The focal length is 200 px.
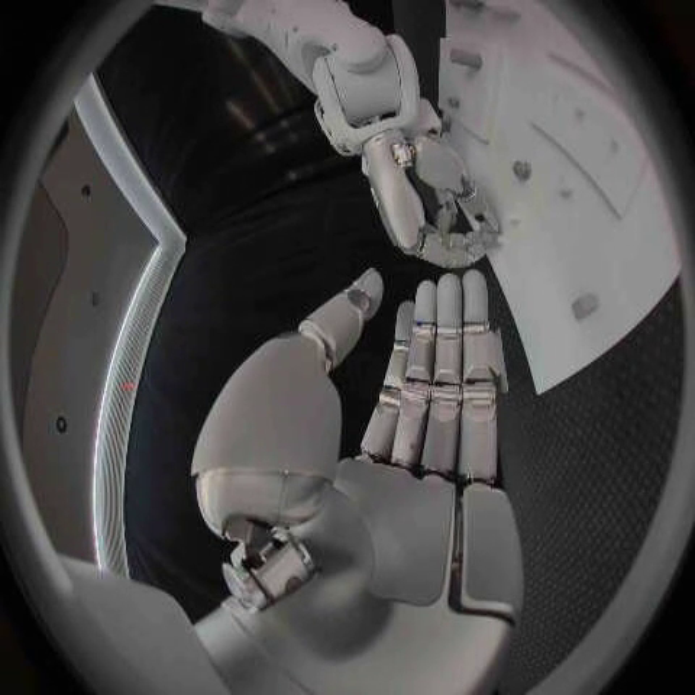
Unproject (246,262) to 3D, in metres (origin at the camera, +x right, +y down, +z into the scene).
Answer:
(-0.619, -0.399, 1.044)

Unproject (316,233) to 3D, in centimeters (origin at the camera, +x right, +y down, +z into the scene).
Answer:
(-18.8, -48.6, 99.6)

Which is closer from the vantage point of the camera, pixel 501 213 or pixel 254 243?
pixel 501 213

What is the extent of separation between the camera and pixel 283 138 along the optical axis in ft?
2.967

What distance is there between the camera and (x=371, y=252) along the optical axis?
2.836ft

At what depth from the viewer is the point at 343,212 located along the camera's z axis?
1019mm

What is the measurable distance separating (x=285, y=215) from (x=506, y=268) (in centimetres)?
127.4

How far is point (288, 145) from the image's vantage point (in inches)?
37.37

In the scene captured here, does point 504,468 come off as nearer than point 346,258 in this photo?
Yes

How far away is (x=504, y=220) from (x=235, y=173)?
154.2cm

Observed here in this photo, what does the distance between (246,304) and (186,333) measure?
474mm

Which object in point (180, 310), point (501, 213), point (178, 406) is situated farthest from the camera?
point (180, 310)

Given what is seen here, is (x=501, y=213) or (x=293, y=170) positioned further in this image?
(x=293, y=170)

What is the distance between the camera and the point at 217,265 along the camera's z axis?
3.663 ft

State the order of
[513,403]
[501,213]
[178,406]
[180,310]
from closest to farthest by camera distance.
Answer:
[501,213], [513,403], [178,406], [180,310]

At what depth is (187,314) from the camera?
100.4 centimetres

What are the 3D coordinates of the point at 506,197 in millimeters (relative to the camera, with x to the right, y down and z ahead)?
(175, -136, 161)

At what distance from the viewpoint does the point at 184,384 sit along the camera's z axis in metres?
0.797

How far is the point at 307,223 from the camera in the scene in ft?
3.446

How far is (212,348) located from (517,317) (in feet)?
3.668

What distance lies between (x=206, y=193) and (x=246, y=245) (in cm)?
57.5

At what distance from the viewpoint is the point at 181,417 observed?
710 millimetres

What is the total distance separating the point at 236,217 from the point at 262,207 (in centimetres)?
26.4
